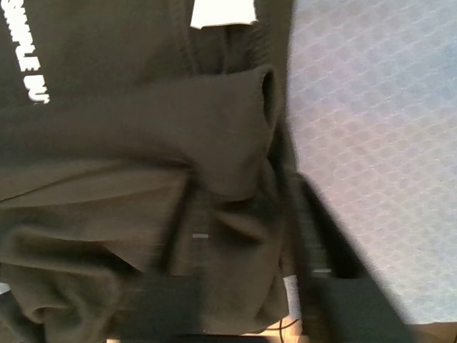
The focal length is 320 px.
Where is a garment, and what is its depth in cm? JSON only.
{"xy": [40, 183], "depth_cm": 15.0}
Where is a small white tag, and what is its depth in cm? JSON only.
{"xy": [221, 9], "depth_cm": 12.8}
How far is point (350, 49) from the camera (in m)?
0.141
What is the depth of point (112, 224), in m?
0.159
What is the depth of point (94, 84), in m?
0.136
